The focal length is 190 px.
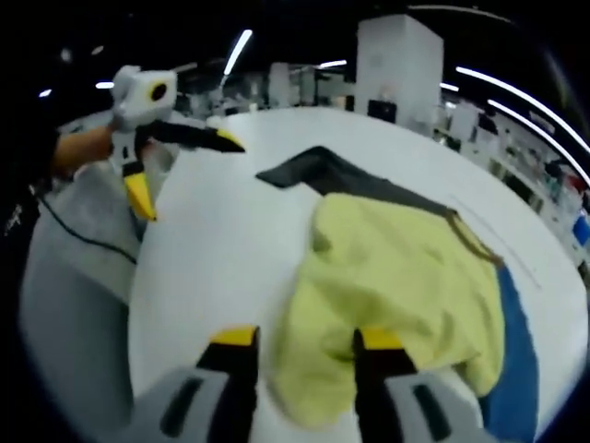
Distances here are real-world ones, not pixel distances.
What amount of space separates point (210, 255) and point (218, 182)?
0.200 meters

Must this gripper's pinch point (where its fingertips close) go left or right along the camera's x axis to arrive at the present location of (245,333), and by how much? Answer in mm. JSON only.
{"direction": "left", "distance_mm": 44}

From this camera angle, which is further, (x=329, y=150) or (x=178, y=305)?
(x=329, y=150)

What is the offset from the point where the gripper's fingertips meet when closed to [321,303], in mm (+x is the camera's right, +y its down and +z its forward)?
(4, -2, 32)

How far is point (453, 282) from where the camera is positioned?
0.169 m

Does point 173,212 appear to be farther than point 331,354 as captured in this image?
Yes

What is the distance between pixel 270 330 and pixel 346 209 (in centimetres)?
17.7

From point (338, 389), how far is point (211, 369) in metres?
0.097

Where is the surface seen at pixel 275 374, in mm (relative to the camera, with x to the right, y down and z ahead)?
(-22, 102, 121)

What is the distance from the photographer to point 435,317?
0.144 m

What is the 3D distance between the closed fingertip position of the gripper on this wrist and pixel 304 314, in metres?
0.026

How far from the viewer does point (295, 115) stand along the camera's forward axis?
1.017m

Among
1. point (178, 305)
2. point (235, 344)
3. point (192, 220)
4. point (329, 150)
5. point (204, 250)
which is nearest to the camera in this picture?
point (235, 344)

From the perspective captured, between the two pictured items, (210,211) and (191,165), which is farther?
(191,165)

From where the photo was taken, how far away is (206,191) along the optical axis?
32.0cm

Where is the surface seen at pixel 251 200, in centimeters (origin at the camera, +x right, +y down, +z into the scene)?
(-8.2, -6.2, 29.1)

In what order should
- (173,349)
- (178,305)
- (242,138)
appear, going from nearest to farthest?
(173,349) < (178,305) < (242,138)

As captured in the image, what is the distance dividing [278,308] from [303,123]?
34.83 inches

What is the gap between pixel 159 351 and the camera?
12.1 centimetres

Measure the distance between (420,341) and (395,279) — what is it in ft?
0.227

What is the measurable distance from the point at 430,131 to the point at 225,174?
9.604 ft

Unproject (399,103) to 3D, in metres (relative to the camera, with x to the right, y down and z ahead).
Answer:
(1.299, -1.849, 1.900)

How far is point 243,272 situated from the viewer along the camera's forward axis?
19.2 centimetres

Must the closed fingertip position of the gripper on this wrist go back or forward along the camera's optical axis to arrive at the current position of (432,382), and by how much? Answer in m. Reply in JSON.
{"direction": "back", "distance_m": 0.085}

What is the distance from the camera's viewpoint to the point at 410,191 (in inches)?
12.56

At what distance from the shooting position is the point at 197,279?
18.3 centimetres

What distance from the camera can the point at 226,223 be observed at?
0.250m
